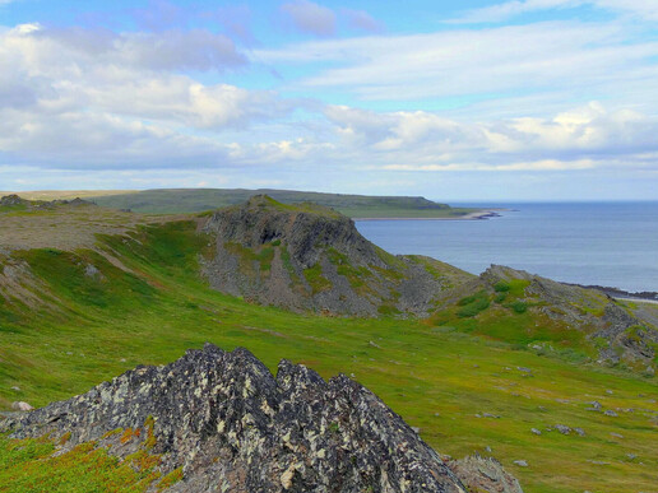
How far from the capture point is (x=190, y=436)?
2792 cm

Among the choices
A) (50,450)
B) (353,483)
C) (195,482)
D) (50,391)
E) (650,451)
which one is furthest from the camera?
(650,451)

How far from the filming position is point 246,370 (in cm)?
2947

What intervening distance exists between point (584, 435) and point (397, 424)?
7002 cm

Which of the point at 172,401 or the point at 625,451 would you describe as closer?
the point at 172,401

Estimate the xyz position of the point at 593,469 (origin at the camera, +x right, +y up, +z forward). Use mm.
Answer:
(30101, -26195, 64619)

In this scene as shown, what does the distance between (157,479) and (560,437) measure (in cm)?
6766

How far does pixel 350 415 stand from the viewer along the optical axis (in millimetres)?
23689

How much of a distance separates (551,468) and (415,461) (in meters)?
52.3

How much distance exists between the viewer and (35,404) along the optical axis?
57.2 meters

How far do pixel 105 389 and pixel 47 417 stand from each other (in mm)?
4990

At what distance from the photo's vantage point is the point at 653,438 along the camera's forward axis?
8142 cm

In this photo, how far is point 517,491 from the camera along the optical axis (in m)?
49.1

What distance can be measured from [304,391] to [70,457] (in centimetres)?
1531

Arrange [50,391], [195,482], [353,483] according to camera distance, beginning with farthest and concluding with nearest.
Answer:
[50,391]
[195,482]
[353,483]

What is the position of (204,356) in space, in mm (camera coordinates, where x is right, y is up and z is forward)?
(-8190, -7216, 32803)

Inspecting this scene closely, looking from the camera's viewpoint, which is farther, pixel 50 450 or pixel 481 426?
pixel 481 426

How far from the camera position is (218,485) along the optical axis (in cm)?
2403

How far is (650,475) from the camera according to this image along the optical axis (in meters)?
64.8

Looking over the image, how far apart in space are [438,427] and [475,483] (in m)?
29.1

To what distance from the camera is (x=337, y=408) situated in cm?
2440

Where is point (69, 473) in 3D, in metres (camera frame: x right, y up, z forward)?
(-14.82, -13.02, 27.18)
